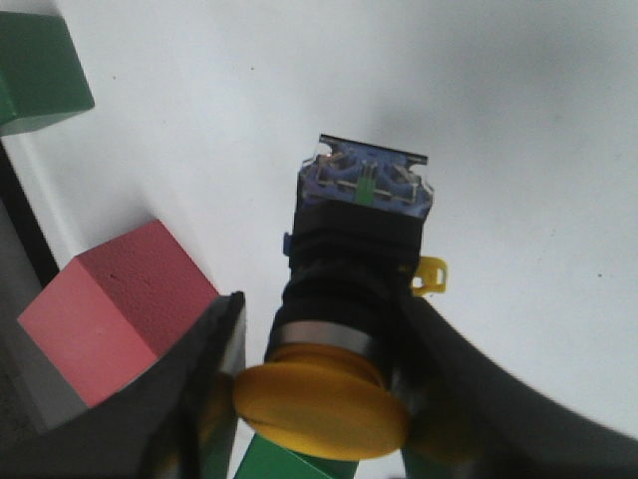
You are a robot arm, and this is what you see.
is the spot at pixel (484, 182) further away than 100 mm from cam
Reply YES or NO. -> YES.
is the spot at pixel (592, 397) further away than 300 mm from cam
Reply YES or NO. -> NO.
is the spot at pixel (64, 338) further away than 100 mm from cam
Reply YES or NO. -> YES.
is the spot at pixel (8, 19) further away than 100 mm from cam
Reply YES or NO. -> YES.
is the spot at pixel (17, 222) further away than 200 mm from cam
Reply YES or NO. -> YES.
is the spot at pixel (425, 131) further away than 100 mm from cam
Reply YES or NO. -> YES.
